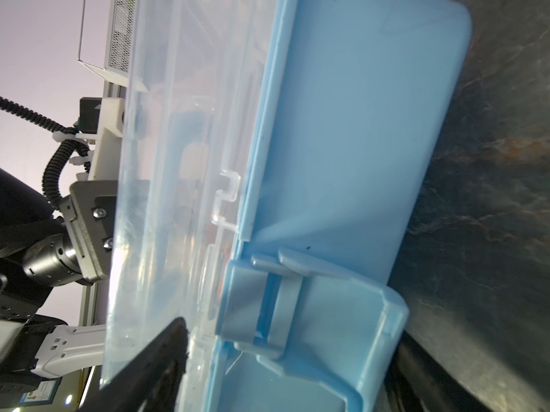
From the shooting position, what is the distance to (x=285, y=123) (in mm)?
74

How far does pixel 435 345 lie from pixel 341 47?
13.4cm

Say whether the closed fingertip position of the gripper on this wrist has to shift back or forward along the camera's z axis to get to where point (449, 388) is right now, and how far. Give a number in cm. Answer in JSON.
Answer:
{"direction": "back", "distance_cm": 3.4}

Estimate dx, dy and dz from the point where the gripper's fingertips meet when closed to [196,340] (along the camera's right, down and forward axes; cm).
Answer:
(-3.9, 0.9, 1.2)

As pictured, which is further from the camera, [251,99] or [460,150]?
[460,150]

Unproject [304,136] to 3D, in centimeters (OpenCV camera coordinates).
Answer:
(1.0, -2.1, 7.5)

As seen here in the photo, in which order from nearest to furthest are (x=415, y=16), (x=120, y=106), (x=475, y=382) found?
(x=415, y=16) → (x=475, y=382) → (x=120, y=106)

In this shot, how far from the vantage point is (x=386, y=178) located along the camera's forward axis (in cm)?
7.6

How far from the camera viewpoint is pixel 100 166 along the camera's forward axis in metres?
0.190

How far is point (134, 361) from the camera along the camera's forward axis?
7.6 centimetres

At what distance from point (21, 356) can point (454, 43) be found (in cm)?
57.8

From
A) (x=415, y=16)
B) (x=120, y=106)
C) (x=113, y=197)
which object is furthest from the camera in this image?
(x=120, y=106)

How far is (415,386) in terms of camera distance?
0.075 meters

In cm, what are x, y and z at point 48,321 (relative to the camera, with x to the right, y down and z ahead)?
(-38.5, 18.3, 40.5)

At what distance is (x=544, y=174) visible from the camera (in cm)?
8.4

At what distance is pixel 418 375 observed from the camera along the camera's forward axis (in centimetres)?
7.4

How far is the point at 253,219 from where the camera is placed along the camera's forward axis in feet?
0.256

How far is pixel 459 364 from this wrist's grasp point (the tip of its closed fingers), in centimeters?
8.3

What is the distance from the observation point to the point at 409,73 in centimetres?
7.2

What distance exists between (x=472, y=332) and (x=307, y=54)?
0.126 meters

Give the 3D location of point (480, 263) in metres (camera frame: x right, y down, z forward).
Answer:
(0.091, 0.024, 0.101)

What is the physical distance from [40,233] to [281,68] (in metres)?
0.250

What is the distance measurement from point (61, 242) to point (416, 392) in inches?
10.33

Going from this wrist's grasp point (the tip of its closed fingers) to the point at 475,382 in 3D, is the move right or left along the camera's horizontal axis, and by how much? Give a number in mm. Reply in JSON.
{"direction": "right", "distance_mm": 82}

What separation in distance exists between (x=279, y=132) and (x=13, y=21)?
0.911m

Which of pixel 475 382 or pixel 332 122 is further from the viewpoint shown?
pixel 475 382

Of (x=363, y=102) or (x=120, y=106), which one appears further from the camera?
(x=120, y=106)
